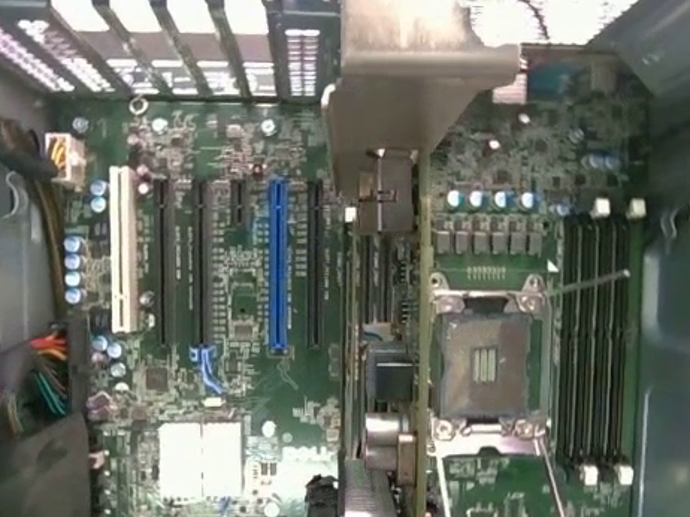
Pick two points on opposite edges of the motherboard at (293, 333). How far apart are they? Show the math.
Actual size ~ 30.4 cm
Opposite edges: (92, 340), (637, 323)
Size in the image = sqrt((637 - 92)**2 + (340 - 323)**2) = 545 px
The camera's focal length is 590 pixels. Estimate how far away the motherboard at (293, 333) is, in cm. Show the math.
Depth = focal length * actual size / size in the image = 590 * 30.4 / 545 = 32.9 cm
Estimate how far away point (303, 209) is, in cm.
32.0
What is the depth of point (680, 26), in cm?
23.4
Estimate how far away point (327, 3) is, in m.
0.209
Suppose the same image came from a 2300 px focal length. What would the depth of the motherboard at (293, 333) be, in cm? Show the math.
Depth = focal length * actual size / size in the image = 2300 * 30.4 / 545 = 128.3 cm
